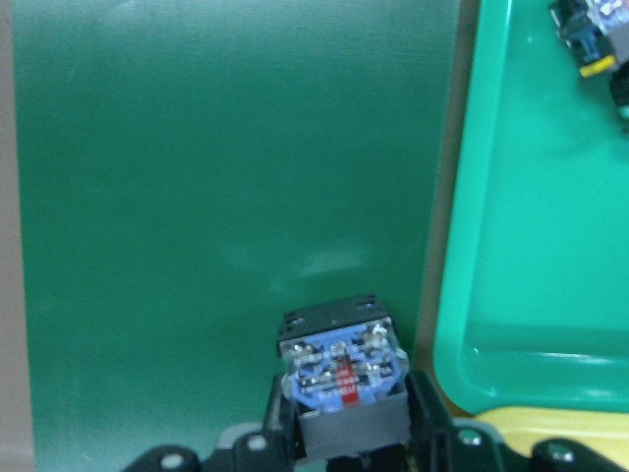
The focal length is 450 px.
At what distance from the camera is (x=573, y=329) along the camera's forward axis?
0.251 m

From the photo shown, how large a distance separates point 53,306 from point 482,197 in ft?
0.599

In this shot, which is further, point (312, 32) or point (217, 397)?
point (217, 397)

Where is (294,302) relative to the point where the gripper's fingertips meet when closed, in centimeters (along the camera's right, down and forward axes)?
(-2.1, -3.4, 1.2)

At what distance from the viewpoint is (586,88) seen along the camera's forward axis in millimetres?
225

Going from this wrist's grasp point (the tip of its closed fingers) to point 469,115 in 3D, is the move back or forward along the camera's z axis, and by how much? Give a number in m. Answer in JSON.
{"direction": "forward", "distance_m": 0.040}

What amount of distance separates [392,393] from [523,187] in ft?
0.479

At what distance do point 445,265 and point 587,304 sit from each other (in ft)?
0.314

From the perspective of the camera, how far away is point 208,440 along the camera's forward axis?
0.181 metres

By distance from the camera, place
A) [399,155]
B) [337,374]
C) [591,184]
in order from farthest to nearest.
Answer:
[591,184] → [399,155] → [337,374]

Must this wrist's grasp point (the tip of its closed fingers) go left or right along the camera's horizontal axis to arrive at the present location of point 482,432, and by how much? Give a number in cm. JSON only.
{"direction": "right", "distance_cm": 3.0}

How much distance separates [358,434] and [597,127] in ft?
0.642

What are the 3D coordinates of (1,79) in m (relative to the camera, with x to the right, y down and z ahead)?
(-0.156, -0.075, 0.220)

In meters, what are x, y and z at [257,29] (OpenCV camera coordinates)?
(-0.021, -0.068, 0.151)

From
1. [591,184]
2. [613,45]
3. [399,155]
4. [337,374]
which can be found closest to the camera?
[337,374]

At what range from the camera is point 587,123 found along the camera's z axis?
228mm

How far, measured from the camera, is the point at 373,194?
0.163 meters

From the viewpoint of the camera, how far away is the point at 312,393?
135 millimetres

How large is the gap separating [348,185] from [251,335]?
6.8 centimetres

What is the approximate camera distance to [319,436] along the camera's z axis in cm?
13.3

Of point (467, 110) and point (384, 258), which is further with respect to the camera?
point (467, 110)

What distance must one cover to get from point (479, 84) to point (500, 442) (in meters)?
0.142

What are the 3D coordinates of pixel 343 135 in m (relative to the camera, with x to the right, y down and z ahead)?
(0.008, -0.034, 0.159)

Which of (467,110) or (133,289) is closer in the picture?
(133,289)

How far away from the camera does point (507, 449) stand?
133mm

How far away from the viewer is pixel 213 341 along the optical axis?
6.82 inches

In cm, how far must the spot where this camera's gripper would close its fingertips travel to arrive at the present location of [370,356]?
2.7
